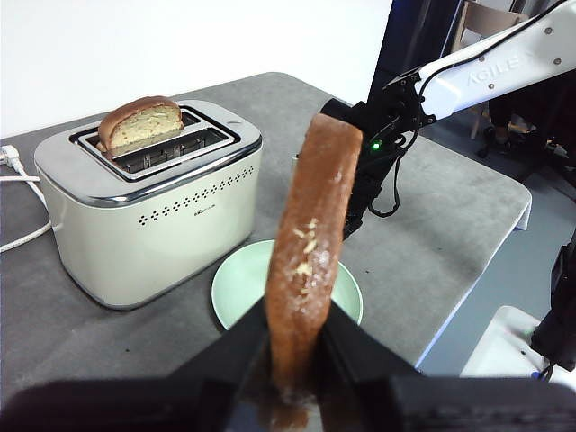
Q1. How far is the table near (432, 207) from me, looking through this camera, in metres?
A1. Approx. 0.79 metres.

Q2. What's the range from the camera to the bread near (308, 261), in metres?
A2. Approx. 0.09 metres.

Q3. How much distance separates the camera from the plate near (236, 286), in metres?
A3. Approx. 0.55 metres.

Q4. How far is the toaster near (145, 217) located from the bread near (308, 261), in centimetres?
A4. Approx. 36 centimetres.

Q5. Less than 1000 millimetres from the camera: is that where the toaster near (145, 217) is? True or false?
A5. True.

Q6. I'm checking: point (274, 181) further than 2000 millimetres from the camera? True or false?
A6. False.

